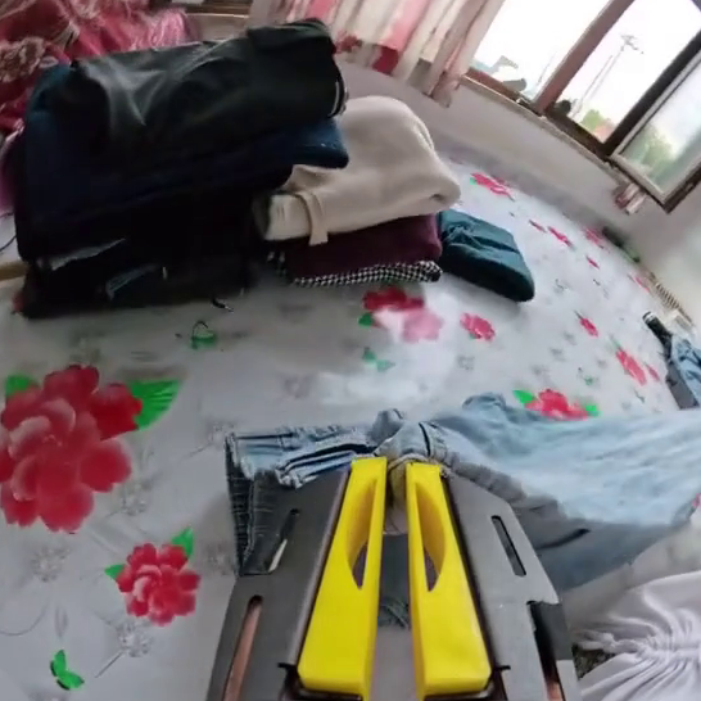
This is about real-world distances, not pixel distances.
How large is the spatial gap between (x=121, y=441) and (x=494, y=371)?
1.621 ft

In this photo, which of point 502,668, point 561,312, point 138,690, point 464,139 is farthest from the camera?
point 464,139

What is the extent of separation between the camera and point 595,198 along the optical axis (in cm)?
166.6

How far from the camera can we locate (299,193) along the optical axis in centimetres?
41.6

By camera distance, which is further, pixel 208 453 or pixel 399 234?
pixel 399 234

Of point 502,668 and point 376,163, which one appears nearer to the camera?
point 502,668

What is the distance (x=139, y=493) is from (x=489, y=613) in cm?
31.2

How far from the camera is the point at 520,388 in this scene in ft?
1.708

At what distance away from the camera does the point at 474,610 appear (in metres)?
0.057

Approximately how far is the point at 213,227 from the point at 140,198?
10.0 centimetres

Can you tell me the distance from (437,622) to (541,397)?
1.793 feet

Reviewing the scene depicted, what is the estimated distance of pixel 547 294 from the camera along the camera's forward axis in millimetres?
805

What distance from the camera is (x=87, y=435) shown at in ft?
0.961

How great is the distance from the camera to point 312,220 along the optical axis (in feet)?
1.368

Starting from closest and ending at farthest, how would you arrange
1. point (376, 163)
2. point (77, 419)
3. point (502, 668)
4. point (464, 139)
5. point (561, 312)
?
point (502, 668) < point (77, 419) < point (376, 163) < point (561, 312) < point (464, 139)

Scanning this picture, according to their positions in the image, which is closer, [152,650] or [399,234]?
[152,650]

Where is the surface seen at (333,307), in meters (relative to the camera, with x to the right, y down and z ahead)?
(-0.024, -0.060, 0.509)

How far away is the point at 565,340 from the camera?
0.685 meters

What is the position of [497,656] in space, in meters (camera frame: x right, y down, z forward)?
(0.027, 0.055, 0.046)

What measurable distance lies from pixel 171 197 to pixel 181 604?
1.139 ft

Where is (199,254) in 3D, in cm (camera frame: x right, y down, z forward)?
(-17.5, -11.8, 41.2)

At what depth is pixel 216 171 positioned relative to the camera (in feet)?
1.038

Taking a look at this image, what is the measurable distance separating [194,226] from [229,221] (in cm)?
3.9
